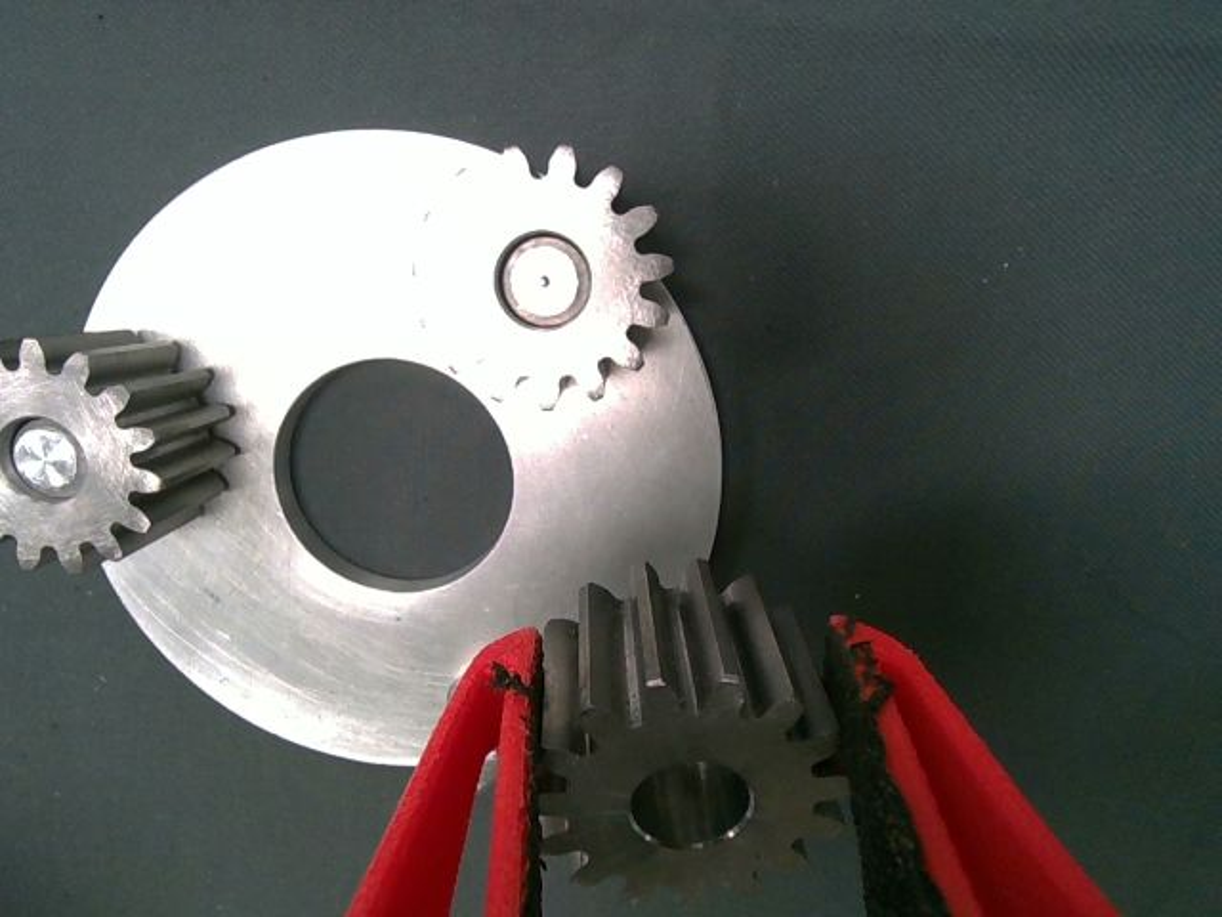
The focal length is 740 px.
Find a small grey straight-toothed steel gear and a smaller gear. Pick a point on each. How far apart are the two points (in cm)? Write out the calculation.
Small grey straight-toothed steel gear: pixel (690, 721), depth ≈ 8.1 cm
Smaller gear: pixel (111, 457), depth ≈ 12.5 cm
Offset in the image plane ≈ 10.0 cm
Depth offset = 12.5 - 8.1 = 4.4 cm
Straight-line distance = sqrt(offset in the image plane^2 + depth offset^2) = sqrt(10.0^2 + 4.4^2) = 10.9 cm
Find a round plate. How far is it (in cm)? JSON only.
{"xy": [273, 268], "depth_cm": 14.3}
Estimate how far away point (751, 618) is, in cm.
9.3
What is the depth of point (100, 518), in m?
0.128
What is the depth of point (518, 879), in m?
0.063
